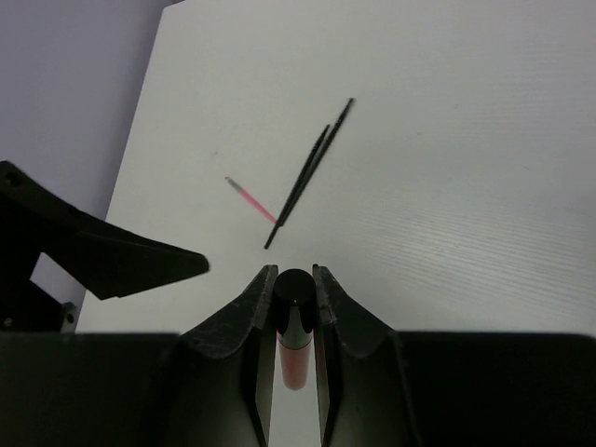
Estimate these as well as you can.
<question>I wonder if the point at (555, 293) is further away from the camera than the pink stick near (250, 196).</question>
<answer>No.</answer>
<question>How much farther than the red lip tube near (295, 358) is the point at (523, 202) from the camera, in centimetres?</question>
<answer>About 12.7 cm.</answer>
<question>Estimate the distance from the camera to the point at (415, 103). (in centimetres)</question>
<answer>About 35.5 cm.</answer>
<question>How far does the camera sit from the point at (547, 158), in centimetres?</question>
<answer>About 27.9 cm.</answer>
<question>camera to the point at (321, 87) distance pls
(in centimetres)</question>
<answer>About 43.3 cm.</answer>
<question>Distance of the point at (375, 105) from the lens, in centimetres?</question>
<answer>About 38.3 cm.</answer>
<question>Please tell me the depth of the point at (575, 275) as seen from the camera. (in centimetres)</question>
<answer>About 25.5 cm.</answer>
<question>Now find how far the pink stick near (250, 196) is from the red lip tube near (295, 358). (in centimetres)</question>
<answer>About 33.3 cm.</answer>
